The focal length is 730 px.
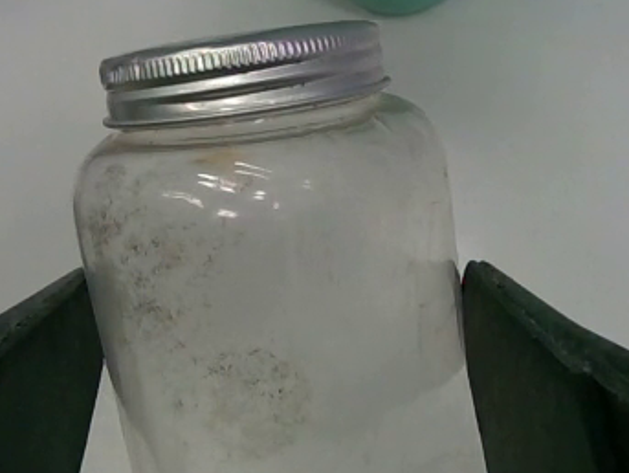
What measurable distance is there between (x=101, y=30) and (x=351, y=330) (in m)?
0.425

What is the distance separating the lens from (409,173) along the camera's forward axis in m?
0.121

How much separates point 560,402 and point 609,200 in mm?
324

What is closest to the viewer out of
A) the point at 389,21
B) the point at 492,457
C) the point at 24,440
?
the point at 24,440

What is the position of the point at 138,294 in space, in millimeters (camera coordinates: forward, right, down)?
(120, -29, 9)

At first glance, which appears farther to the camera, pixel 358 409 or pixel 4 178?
pixel 4 178

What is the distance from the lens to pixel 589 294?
376mm

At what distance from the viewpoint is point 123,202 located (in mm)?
118

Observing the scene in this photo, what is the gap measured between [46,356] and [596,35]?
15.24 inches

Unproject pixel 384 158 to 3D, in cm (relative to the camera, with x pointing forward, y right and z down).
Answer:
(11.7, 1.1, -1.3)

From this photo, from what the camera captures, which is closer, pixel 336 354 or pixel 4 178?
pixel 336 354

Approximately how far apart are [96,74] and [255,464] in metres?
0.402

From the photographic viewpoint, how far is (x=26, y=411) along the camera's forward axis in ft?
0.346

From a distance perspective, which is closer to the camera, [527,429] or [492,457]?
[527,429]

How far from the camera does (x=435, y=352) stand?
13.4cm

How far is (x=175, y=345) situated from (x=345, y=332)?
0.028 meters

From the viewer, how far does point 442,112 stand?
418 mm

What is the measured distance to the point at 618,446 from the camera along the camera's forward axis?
0.074 meters

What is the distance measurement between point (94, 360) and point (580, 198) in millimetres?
315

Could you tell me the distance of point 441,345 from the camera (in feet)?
0.441

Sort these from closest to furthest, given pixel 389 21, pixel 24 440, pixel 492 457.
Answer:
1. pixel 24 440
2. pixel 492 457
3. pixel 389 21

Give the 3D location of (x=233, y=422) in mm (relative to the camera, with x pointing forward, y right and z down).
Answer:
(124, -14, 31)

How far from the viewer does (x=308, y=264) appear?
11.4 centimetres
